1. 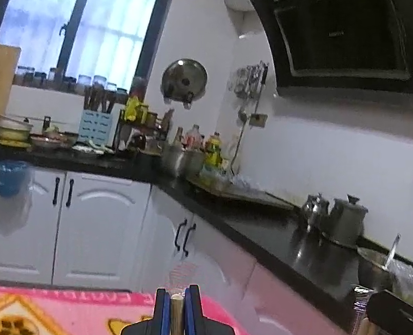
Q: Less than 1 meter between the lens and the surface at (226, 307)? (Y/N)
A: Y.
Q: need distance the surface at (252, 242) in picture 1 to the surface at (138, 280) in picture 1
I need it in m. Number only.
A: 0.875
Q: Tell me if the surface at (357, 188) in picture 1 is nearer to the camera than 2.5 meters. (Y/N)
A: Y.
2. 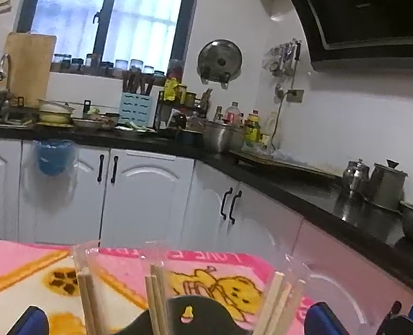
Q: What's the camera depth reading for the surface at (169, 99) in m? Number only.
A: 1.892
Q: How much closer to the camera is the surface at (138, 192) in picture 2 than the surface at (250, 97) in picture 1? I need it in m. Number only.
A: 0.446
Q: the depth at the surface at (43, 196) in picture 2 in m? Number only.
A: 1.305
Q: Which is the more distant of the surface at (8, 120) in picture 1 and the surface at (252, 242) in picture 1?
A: surface at (8, 120) in picture 1
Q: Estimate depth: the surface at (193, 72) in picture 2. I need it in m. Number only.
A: 2.024
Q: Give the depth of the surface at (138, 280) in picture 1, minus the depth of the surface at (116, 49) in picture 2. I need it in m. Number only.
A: -0.493
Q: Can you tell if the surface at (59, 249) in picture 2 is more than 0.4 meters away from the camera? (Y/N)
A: Y.
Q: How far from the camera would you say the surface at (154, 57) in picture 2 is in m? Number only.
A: 2.033
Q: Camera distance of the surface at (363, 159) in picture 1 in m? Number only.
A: 1.170
